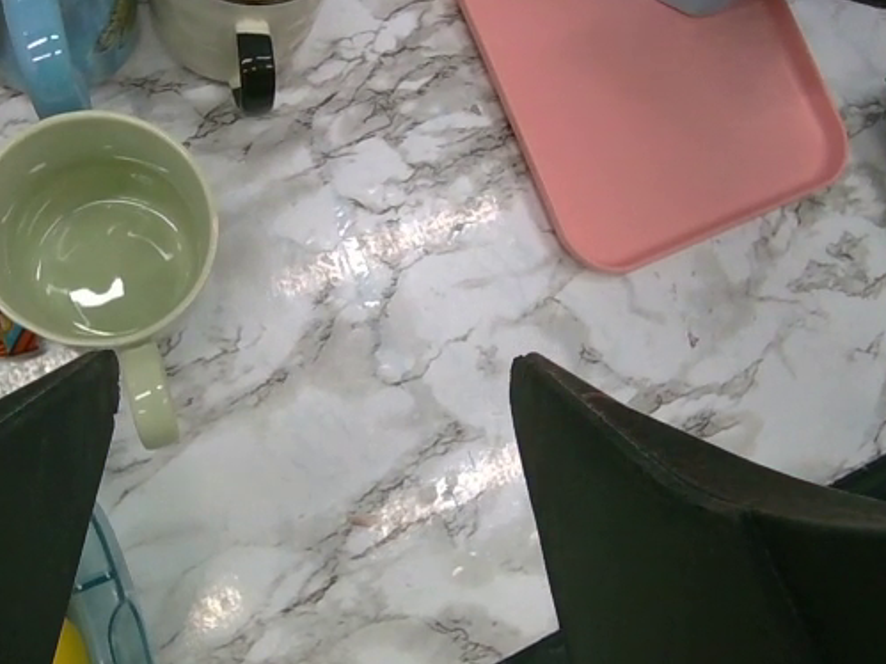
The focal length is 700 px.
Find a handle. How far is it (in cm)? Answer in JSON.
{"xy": [55, 86], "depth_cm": 24.9}
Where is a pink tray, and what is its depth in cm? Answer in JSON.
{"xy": [670, 126], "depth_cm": 42.1}
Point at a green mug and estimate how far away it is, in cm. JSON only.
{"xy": [91, 215], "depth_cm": 32.9}
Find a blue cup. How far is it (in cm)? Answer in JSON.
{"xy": [43, 20], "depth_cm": 24.3}
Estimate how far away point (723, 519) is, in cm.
6.7
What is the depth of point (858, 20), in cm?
47.5
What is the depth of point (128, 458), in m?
0.321
